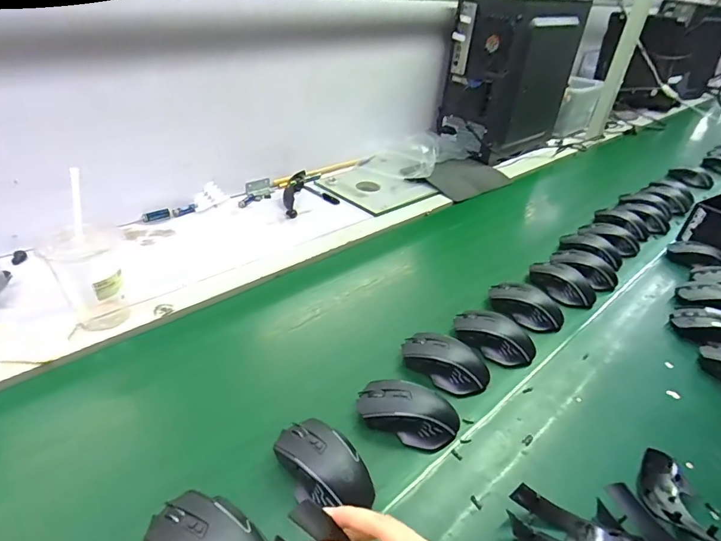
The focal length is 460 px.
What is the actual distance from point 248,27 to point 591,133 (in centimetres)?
113.4

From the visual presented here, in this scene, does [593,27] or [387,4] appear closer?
[387,4]

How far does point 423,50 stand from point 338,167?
354 millimetres

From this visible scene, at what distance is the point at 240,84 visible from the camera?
89.8 cm

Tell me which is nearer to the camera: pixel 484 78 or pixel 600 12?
pixel 484 78

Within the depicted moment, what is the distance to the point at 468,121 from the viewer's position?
1148mm

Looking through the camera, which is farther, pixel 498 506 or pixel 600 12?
pixel 600 12

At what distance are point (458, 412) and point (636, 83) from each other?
59.48 inches

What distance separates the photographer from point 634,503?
0.424 metres

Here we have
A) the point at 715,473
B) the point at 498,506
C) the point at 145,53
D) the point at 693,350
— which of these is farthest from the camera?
the point at 145,53

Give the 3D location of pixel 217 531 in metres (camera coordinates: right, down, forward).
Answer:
(-0.121, 0.221, 0.383)

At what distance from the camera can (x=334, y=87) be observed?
3.516 ft

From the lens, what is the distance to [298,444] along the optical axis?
46.1 cm

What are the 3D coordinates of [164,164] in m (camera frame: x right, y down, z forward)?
(-0.358, -0.193, 0.851)

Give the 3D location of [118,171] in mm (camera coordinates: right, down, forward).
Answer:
(-420, -170, 810)

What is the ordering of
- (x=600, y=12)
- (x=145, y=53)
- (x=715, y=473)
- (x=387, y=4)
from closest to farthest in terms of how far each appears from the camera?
(x=715, y=473)
(x=145, y=53)
(x=387, y=4)
(x=600, y=12)

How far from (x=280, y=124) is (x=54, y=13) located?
42.9 centimetres

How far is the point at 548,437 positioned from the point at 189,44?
82.0cm

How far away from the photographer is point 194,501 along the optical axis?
16.05 inches

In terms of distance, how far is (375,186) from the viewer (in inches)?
42.00

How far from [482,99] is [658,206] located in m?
0.477

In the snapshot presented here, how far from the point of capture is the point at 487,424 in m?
0.534

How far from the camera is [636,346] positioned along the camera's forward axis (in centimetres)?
69.1
